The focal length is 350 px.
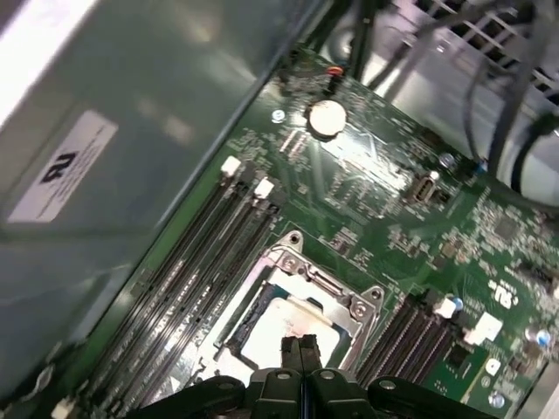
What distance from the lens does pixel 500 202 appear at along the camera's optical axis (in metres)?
0.202

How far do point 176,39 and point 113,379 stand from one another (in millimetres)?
176

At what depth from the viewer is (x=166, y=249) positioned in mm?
190

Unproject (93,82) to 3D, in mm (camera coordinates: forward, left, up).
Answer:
(71, 38, 27)

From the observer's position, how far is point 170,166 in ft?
0.483

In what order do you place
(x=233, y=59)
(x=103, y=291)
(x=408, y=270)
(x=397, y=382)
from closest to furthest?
1. (x=397, y=382)
2. (x=233, y=59)
3. (x=103, y=291)
4. (x=408, y=270)

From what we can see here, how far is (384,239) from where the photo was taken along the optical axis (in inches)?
7.78

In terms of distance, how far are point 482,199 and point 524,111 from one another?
72mm

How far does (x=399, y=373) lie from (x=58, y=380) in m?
0.185

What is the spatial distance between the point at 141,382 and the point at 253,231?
10.2cm

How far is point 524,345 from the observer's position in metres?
0.200

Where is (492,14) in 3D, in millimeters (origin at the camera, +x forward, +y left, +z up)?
(184, -115, 108)

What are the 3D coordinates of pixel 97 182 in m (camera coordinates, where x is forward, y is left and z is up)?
(0.098, 0.051, 0.009)

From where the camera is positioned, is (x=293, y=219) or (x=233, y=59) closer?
(x=233, y=59)

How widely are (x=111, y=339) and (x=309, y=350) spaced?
0.116m

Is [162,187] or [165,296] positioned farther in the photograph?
[165,296]

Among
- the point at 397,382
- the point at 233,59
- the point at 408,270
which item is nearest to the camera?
the point at 397,382

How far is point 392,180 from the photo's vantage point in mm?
199

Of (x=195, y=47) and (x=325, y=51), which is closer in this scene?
(x=195, y=47)

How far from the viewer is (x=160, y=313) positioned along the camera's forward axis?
0.188 metres

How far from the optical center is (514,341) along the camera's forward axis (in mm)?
199

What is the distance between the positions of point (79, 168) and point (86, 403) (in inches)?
5.83

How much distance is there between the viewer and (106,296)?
0.597 feet
